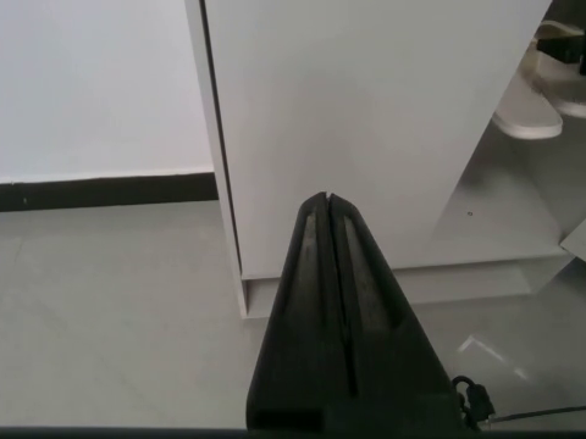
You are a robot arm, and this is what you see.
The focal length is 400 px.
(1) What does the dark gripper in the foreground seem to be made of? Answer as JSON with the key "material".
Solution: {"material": "plastic"}
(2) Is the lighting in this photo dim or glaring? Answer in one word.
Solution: Dim
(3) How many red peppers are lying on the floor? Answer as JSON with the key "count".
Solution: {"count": 0}
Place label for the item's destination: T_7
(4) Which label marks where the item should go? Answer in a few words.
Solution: T_7
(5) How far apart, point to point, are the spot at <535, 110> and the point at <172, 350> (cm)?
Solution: The spot at <535, 110> and the point at <172, 350> sit about 41.6 centimeters from each other.
